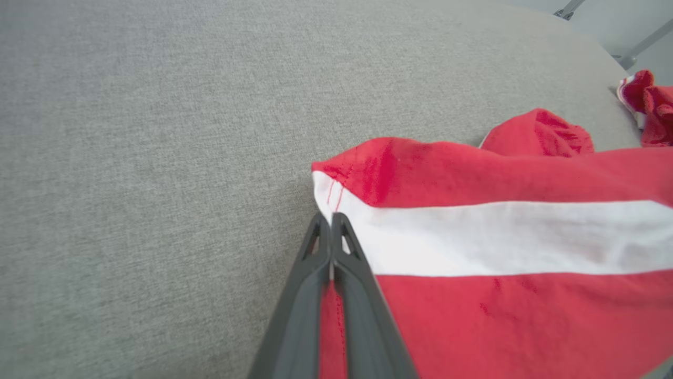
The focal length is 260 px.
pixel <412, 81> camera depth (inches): 8.0
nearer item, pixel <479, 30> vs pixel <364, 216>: pixel <364, 216>
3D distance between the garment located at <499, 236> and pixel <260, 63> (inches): 7.2
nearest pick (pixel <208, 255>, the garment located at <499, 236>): pixel <208, 255>
